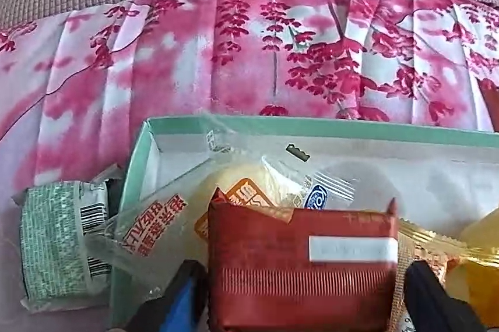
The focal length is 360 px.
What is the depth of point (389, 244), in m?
0.110
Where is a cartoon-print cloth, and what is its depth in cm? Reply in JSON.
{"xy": [43, 101], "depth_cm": 19.0}
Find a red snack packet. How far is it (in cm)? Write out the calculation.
Position in the image: (286, 269)
Edges: (209, 270), (396, 268)
Span in pixels = sqrt((396 - 209)**2 + (270 - 268)**2) = 187 px
True span ~ 5.8 cm
Depth = focal length * true span / span in pixels = 360 * 5.8 / 187 = 11.2 cm
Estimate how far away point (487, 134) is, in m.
0.198
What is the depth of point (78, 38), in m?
0.220
